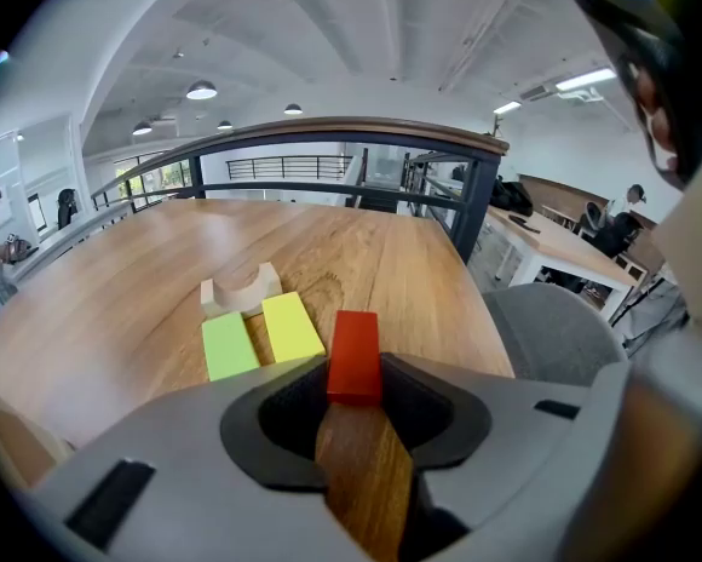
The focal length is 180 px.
Please tell me the depth of the flat red rectangular toy block at (354, 354) as seen from the camera.
Answer:
10.5 cm
Q: distance between the pale wooden arch-shaped block at (243, 293) and the yellow rectangular block at (292, 325)?
Answer:
5.8 cm
Looking at this photo, what's the depth of the light green rectangular block at (230, 345)?
Answer:
10.1 cm
Farther one, pixel (519, 274) or the pale wooden arch-shaped block at (243, 293)?
Answer:
Pixel (519, 274)
Range to the yellow rectangular block at (292, 325)?
Answer:
11.8 cm
How much distance lies between the light green rectangular block at (230, 345) and the flat red rectangular toy block at (354, 354), point to point?
Answer:
7.8 cm
